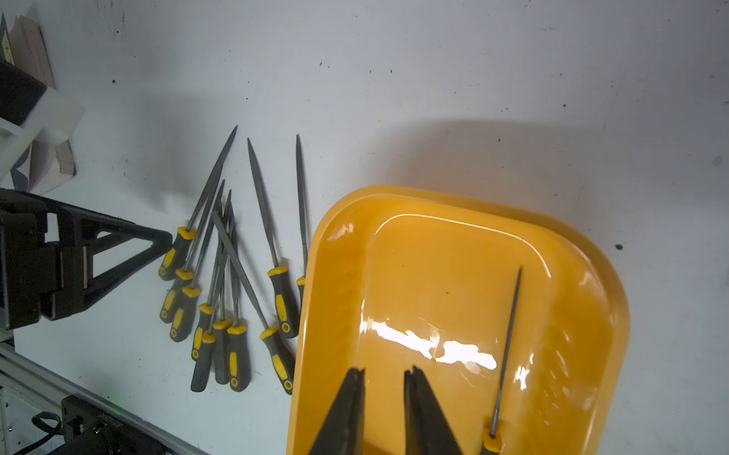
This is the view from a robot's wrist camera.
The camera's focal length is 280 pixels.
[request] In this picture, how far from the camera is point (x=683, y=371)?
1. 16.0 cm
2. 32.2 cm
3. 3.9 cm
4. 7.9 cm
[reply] 1.
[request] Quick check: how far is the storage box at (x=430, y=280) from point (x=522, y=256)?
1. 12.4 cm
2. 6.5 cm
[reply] 2.
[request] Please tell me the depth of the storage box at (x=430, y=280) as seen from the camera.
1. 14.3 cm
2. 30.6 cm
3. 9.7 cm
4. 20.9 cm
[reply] 4.
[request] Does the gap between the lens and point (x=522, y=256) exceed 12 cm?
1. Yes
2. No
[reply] 1.
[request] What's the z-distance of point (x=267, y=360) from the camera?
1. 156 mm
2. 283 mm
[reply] 2.
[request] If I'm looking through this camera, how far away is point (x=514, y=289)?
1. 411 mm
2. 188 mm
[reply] 2.
